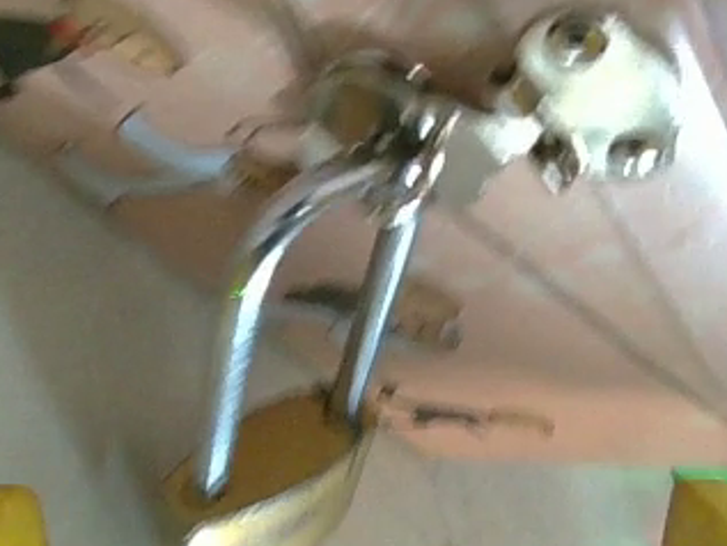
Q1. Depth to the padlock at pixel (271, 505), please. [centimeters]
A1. 11.1 cm

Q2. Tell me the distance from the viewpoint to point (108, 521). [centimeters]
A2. 12.6 cm

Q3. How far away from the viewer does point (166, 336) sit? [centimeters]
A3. 13.7 cm

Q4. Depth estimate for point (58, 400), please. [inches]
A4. 4.7 in

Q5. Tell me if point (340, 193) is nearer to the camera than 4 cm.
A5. Nope

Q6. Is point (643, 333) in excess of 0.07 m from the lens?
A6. Yep

